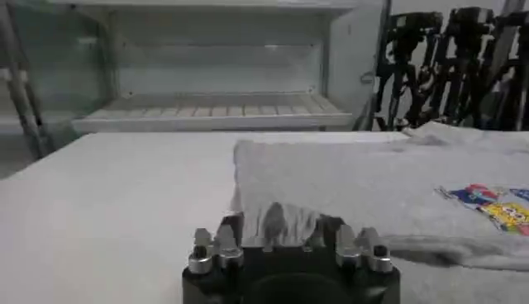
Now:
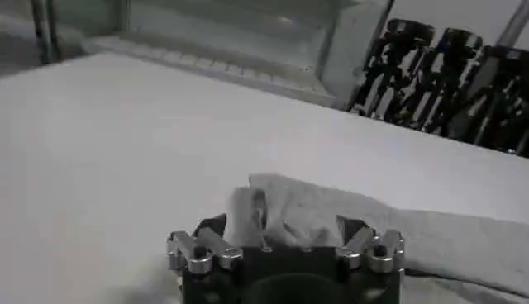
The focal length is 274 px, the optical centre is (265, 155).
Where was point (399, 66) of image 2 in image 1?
[410, 62]
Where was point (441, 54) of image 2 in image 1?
[452, 37]
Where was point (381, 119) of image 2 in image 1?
[404, 124]
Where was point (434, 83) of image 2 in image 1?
[451, 69]
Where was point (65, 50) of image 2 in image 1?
[56, 137]
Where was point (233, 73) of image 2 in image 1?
[234, 116]
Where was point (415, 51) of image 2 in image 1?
[424, 42]
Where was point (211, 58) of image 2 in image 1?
[208, 105]
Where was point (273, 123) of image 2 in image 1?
[298, 174]
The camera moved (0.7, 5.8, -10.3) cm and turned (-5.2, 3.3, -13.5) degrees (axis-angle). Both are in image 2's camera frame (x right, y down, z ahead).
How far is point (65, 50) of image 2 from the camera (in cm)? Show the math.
Match in image 1: (56, 137)
Lens distortion: small
With the camera's turn undone = (56, 137) rotated by (5.2, -3.3, 13.5) degrees = (40, 57)
Shift in x = 40 - 65 = -25 px
Pixels from centre = 40 - 265 = -225 px
Depth = (focal length × move right - pixels from centre × move ahead) / shift = (274 × 0.7 - (-225) × (-10.3)) / (-25) = (191.8 - 2317.5) / (-25) = -2125.7 / (-25) = 85.0 cm
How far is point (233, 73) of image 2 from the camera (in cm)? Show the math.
Match in image 1: (234, 116)
Lens distortion: small
With the camera's turn undone = (234, 116) rotated by (5.2, -3.3, 13.5) degrees = (231, 82)
Shift in y = 82 - 73 = 9 px, too small to triangulate
Estimated depth ≈ 98.6 cm
